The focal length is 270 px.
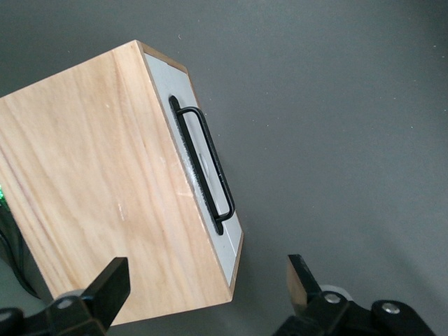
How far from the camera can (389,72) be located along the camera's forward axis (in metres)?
0.464

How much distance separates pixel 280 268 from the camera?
567mm

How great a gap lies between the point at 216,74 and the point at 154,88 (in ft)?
0.715

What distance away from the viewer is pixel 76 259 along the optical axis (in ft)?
1.224

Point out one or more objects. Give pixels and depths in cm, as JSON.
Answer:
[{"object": "black bar handle", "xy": [206, 164], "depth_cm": 42.0}]

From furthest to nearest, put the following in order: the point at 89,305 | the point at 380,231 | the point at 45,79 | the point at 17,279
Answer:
the point at 17,279, the point at 380,231, the point at 45,79, the point at 89,305

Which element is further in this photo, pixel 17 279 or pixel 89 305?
pixel 17 279

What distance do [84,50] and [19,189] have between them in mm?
310

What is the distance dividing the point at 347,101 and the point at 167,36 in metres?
0.349

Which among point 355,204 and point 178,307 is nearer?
point 178,307

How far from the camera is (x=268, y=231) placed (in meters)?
0.553

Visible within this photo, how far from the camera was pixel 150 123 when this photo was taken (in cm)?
31.9

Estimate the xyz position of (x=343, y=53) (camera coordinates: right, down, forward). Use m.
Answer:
(0.205, -0.204, 0.468)

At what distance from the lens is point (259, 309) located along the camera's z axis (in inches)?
23.36

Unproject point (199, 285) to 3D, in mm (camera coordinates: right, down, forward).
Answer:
(-36, 153, 359)

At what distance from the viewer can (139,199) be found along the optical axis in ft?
1.122

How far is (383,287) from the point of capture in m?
0.544

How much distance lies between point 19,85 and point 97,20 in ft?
0.728
